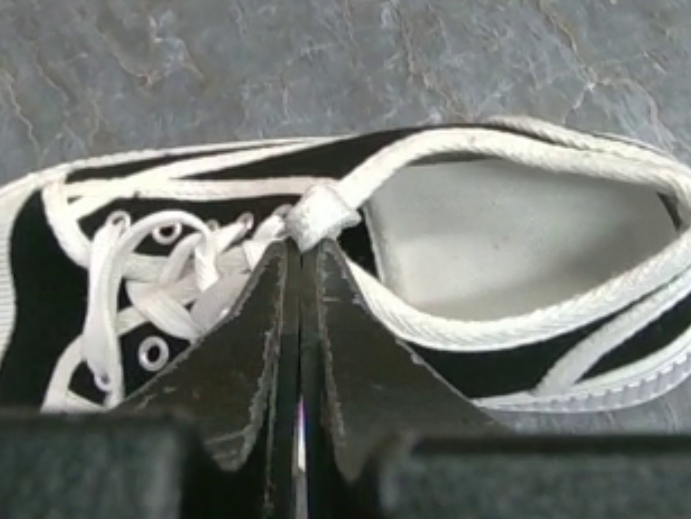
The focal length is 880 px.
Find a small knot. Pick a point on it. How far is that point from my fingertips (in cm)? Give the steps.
Where the fingertips would meet: at (304, 262), depth ≈ 14.9 cm
Small knot: at (324, 214), depth ≈ 20.1 cm
Forward = object depth - fingertip depth = 20.1 - 14.9 = 5.2 cm
Right of the fingertips ≈ 0.4 cm
Down from the fingertips ≈ -0.4 cm
Straight-line distance = √(forward² + right² + down²) = √(5.2² + 0.4² + (-0.4)²) = 5.2 cm
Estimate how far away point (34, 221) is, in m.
0.262
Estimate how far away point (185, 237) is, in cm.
24.1
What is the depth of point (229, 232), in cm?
22.3
